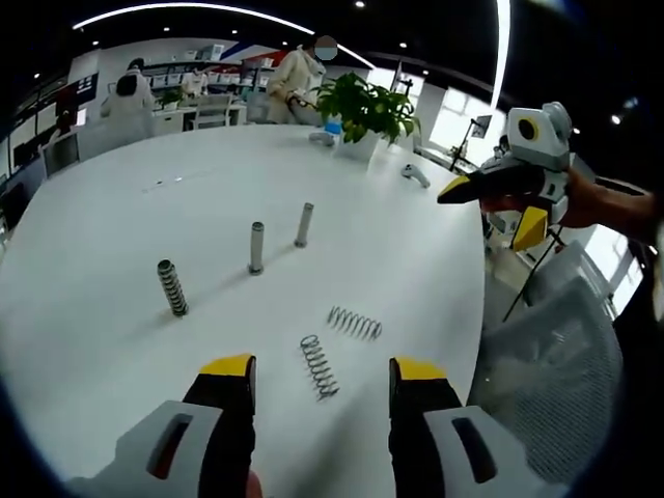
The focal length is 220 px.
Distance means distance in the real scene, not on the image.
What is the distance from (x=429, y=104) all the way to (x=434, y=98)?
233mm

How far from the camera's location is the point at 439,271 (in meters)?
0.314

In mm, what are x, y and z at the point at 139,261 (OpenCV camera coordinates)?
(-217, 4, 186)

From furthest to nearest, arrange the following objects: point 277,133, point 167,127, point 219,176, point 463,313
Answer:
1. point 167,127
2. point 277,133
3. point 219,176
4. point 463,313

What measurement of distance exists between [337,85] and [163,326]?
82.5cm

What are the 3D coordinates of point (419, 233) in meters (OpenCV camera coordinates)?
(0.179, -0.047, 0.394)

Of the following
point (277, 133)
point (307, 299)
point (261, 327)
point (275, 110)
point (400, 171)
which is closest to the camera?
point (261, 327)

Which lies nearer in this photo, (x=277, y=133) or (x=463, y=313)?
(x=463, y=313)

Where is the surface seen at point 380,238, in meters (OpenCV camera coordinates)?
(0.086, -0.032, 0.344)

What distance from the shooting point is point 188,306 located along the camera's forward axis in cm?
17.1

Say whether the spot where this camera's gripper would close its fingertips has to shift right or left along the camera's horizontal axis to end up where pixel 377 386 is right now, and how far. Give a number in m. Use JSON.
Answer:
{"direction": "right", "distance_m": 0.039}

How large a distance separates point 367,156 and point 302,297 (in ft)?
2.286

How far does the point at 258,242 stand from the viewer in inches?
7.86

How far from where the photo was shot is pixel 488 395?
0.516ft

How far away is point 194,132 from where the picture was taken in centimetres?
73.2

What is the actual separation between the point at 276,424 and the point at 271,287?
0.132 metres

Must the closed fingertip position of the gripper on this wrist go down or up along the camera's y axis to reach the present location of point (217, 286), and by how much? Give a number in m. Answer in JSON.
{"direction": "up", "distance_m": 0.030}

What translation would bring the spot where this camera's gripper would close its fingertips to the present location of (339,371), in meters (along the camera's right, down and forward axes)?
(0.007, 0.035, 0.048)

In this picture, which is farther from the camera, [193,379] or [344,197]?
[344,197]

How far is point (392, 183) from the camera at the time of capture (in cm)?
62.2

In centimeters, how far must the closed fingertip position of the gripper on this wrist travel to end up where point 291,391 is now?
5.8

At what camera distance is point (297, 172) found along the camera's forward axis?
1.611ft

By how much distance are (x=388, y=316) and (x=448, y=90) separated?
19.327ft

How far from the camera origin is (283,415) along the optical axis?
0.413ft

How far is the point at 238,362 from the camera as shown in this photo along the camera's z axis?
0.092 metres

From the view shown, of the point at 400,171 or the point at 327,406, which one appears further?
the point at 400,171

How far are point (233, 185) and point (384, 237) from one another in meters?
0.290
